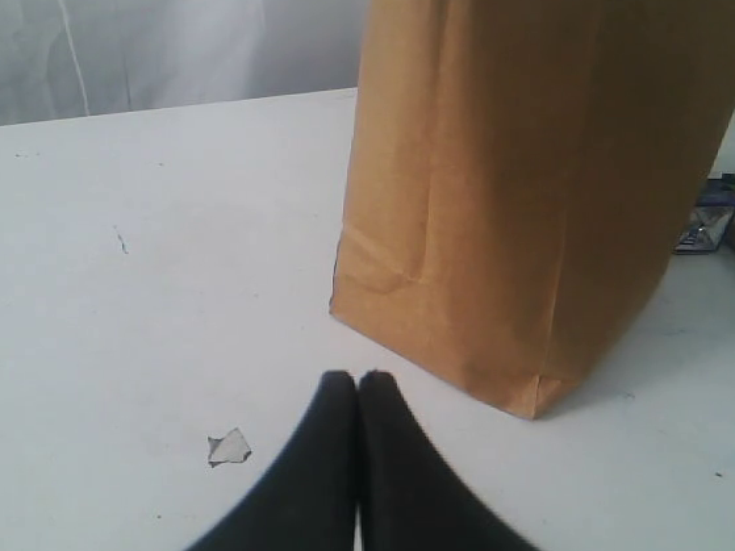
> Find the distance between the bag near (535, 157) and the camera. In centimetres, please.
26.6 centimetres
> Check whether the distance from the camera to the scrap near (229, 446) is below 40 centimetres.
Yep
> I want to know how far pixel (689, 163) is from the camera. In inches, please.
11.3 inches
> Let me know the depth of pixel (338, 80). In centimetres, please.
79.7 centimetres
